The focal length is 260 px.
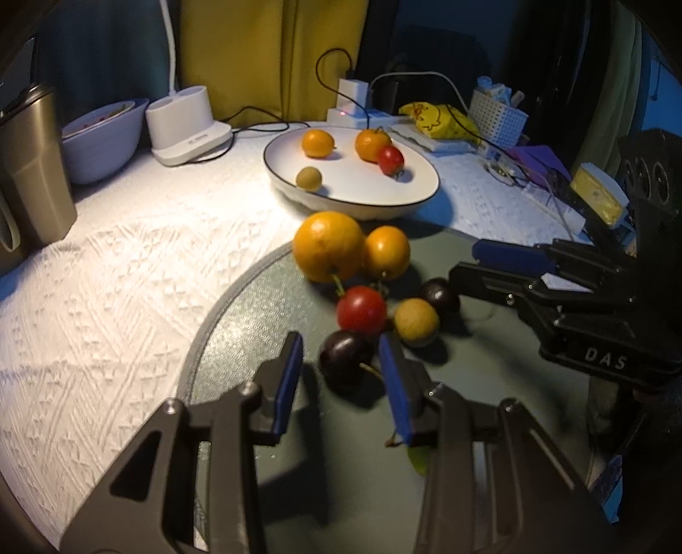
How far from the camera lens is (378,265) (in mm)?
155

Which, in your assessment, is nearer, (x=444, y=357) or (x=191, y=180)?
(x=444, y=357)

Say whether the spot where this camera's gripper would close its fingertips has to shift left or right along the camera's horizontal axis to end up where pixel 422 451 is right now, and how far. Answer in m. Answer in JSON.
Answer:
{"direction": "right", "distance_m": 0.042}

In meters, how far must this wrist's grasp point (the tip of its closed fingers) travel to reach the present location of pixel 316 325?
0.022

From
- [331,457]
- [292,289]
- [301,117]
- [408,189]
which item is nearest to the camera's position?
[331,457]

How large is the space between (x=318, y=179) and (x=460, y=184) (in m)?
0.201

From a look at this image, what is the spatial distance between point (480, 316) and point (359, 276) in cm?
9.4

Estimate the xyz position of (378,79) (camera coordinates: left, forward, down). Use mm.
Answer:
(-67, 346, -330)

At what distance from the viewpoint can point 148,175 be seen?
0.228m

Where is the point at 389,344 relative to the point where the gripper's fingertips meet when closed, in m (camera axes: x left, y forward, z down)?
(-0.022, -0.023, -0.006)

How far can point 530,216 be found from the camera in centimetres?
28.7

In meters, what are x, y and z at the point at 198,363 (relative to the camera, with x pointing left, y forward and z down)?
(0.075, 0.120, 0.047)

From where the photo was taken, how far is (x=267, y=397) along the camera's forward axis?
0.076 metres

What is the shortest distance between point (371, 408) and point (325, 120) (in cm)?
42.8

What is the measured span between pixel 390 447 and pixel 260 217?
18.7cm

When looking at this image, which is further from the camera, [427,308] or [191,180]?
[191,180]

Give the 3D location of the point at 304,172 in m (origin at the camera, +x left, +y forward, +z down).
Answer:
(0.029, 0.212, -0.089)

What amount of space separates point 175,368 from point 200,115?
31.6 centimetres

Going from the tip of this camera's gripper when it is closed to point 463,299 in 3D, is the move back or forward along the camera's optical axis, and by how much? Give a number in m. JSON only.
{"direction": "forward", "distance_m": 0.045}

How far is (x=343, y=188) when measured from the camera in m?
0.239

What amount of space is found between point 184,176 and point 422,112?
0.354 m

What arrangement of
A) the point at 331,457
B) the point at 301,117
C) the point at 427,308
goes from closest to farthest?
the point at 331,457 → the point at 427,308 → the point at 301,117

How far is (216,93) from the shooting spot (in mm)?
279

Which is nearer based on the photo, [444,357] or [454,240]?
[444,357]

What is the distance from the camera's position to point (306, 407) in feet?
0.382

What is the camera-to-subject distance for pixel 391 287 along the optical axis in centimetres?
17.4

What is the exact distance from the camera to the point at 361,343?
0.118 m
